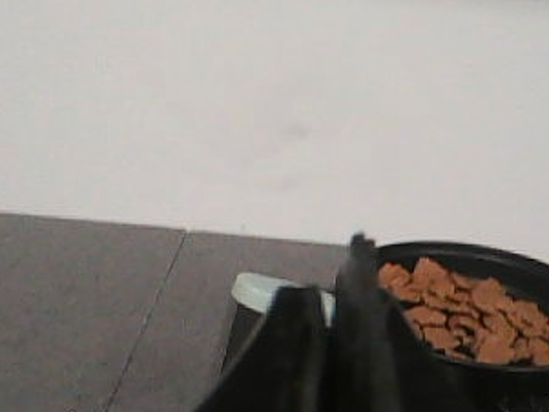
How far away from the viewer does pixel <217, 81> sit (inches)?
About 29.9 in
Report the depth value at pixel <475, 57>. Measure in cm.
About 73.4 cm
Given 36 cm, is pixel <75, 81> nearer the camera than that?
Nope
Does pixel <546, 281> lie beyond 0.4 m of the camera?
Yep
